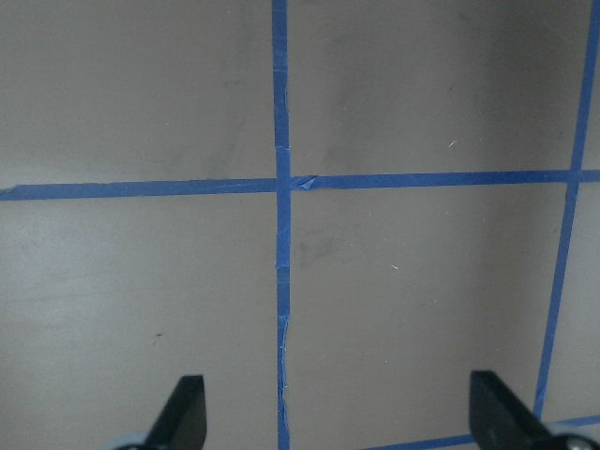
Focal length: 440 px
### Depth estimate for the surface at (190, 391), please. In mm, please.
It's roughly 133 millimetres from the lens.

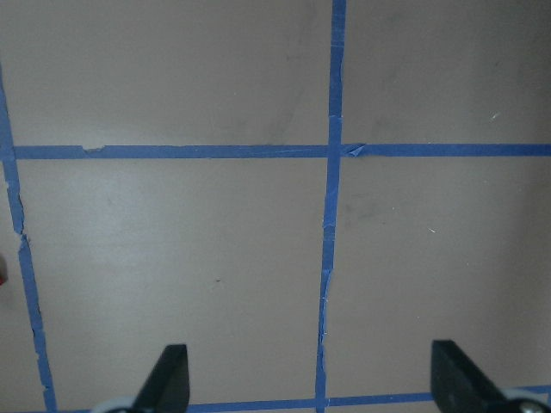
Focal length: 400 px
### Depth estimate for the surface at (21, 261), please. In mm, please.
It's roughly 313 millimetres from the lens.

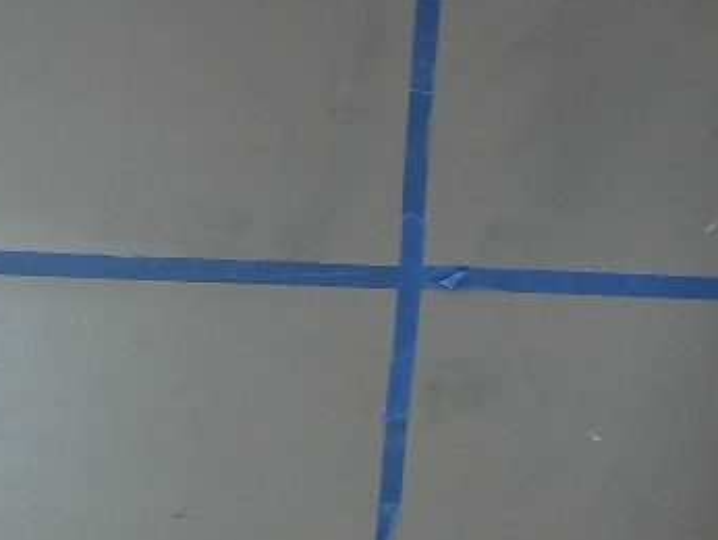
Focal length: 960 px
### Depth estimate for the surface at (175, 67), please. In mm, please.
It's roughly 375 millimetres from the lens.

